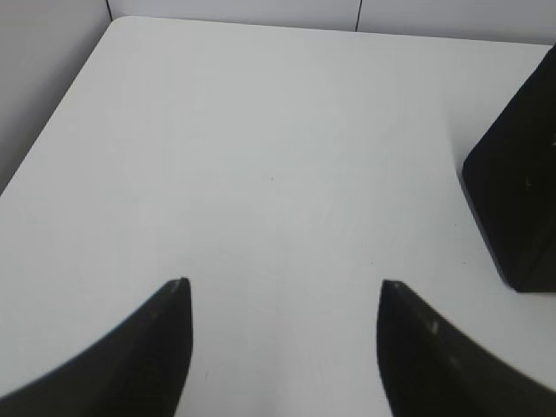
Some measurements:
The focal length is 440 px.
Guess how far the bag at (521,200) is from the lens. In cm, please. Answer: 36.0
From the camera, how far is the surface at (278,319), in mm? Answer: 363
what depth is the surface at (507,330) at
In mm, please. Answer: 372
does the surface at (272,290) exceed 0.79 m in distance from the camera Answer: No.
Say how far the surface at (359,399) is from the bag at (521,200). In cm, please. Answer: 20.4
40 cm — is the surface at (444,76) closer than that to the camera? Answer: No.
